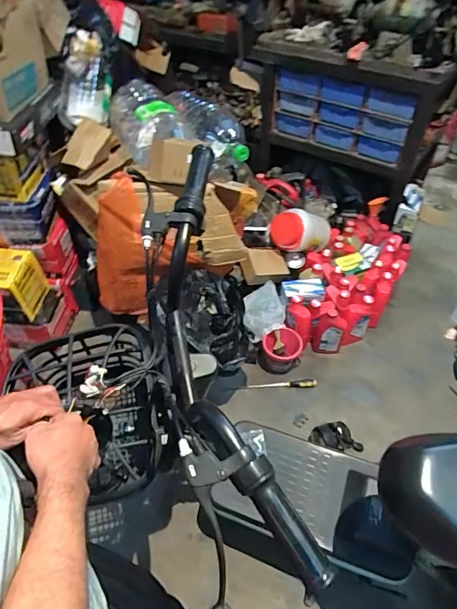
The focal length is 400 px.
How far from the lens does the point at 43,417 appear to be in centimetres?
56.1

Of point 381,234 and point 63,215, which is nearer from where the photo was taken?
point 63,215

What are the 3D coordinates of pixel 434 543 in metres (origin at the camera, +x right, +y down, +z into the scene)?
(0.354, 0.410, 0.693)

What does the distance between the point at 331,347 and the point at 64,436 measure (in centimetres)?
133.7

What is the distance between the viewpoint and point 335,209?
2.171 meters

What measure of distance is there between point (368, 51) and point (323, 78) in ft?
0.712

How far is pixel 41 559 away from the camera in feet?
1.151

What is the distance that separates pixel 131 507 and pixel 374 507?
802 millimetres

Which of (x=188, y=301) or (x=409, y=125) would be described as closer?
(x=188, y=301)

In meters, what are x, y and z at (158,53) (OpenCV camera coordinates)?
(-0.364, -1.301, 2.096)

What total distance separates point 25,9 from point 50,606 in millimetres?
1664

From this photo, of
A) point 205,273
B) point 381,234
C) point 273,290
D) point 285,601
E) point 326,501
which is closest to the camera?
point 326,501

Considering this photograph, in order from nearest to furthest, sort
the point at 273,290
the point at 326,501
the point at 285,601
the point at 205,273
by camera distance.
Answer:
the point at 326,501 → the point at 285,601 → the point at 205,273 → the point at 273,290

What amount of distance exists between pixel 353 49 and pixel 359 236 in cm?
77.6

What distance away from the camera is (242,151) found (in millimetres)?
1627

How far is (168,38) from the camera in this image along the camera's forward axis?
6.584 ft

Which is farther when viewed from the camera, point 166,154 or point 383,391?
point 383,391

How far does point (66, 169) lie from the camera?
5.203 feet

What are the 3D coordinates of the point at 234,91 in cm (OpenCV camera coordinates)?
(3.2, -106.8, 202.4)

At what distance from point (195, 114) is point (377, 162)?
851mm

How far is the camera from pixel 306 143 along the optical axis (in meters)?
2.002

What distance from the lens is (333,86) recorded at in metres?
1.722

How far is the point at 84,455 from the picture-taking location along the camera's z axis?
0.487m
